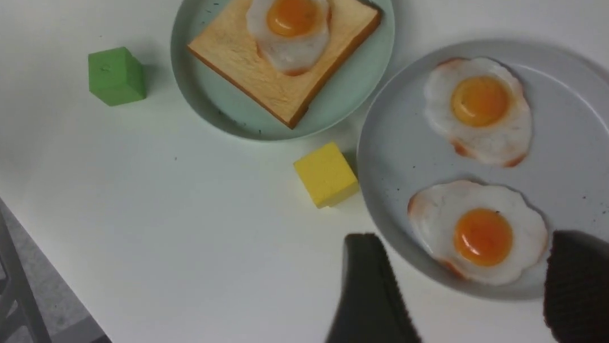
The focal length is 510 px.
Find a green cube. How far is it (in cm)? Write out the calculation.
Position in the image: (115, 67)
Endpoints: (88, 82), (142, 71)
Apparent span = sqrt((142 - 88)^2 + (82 - 71)^2) = 55 px
Real span ≈ 4.7 cm
Distance = focal length * real span / apparent span = 510 * 4.7 / 55 = 43.6 cm
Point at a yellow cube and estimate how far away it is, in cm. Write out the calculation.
Position in the image: (323, 169)
Endpoints: (313, 151), (341, 201)
Apparent span = sqrt((341 - 313)^2 + (201 - 151)^2) = 57 px
Real span ≈ 4.2 cm
Distance = focal length * real span / apparent span = 510 * 4.2 / 57 = 37.6 cm
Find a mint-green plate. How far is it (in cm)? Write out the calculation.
Position in the image: (220, 103)
Endpoints: (171, 39), (394, 39)
Apparent span = 394 - 171 = 223 px
Real span ≈ 18.9 cm
Distance = focal length * real span / apparent span = 510 * 18.9 / 223 = 43.2 cm
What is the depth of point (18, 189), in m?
0.461
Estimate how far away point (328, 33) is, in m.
0.411
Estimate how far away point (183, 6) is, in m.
0.454
